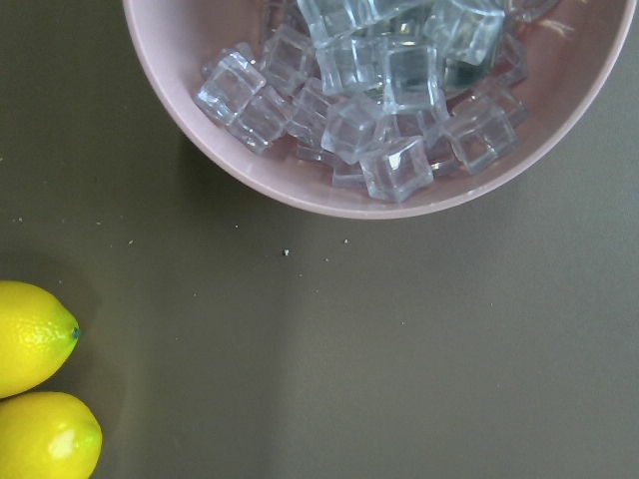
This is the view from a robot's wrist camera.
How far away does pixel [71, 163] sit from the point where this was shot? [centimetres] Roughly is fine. 29 cm.
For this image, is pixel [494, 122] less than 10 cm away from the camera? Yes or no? No.
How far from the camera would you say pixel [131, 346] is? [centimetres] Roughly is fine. 30 cm.
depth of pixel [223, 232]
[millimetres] 291 mm.
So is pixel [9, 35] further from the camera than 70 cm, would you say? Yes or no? No.
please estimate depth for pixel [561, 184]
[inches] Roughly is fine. 11 in.
